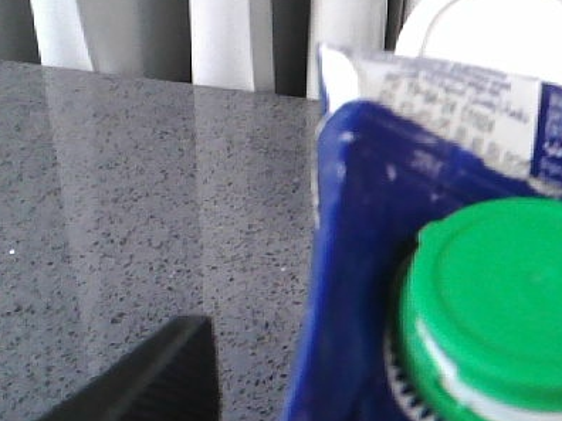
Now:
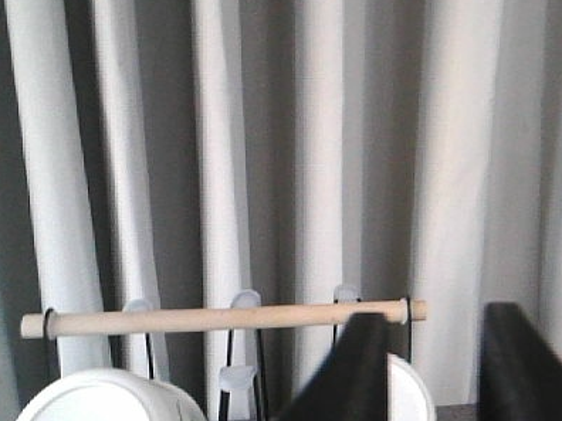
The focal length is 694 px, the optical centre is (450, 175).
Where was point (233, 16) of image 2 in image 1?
out of view
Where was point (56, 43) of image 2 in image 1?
out of view
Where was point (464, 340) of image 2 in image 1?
out of view
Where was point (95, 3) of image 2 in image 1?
out of view
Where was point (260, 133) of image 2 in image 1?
out of view
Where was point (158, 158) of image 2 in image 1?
out of view
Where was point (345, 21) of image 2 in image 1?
out of view
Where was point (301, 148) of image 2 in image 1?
out of view
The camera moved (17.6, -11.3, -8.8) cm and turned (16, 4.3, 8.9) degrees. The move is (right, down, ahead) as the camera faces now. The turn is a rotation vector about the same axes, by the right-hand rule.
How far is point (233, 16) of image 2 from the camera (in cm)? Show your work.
In image 1: out of view, so can't triangulate
Depth by eye: about 50.8 cm
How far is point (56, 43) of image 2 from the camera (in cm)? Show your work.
In image 1: out of view, so can't triangulate
Depth by eye: about 47.3 cm
